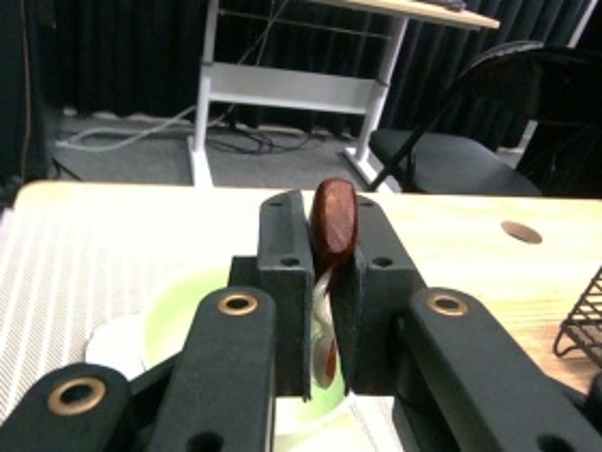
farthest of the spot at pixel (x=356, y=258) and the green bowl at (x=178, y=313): The green bowl at (x=178, y=313)
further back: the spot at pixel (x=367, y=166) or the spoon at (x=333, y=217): The spot at pixel (x=367, y=166)
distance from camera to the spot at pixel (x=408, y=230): 0.518 m
